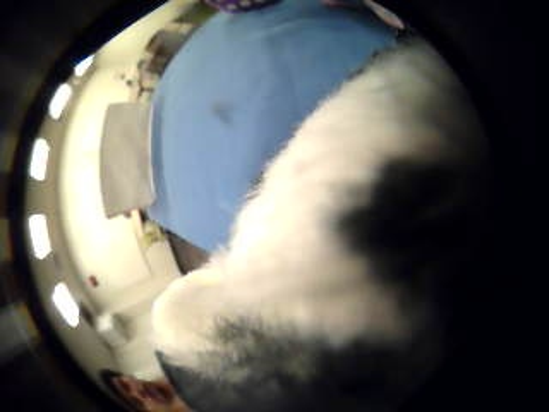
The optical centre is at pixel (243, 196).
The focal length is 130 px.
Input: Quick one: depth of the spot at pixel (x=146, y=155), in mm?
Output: 305 millimeters.
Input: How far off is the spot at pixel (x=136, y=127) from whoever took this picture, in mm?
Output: 276 millimeters.
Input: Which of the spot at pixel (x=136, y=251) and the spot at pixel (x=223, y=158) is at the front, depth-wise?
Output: The spot at pixel (x=223, y=158).
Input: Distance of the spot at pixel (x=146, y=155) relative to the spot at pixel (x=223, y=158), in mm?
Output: 340 millimeters.
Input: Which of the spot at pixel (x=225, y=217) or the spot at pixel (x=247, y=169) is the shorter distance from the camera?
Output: The spot at pixel (x=247, y=169).
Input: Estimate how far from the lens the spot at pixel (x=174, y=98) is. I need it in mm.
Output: 151 millimeters.
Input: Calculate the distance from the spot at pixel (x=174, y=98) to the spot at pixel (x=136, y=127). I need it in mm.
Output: 238 millimeters.
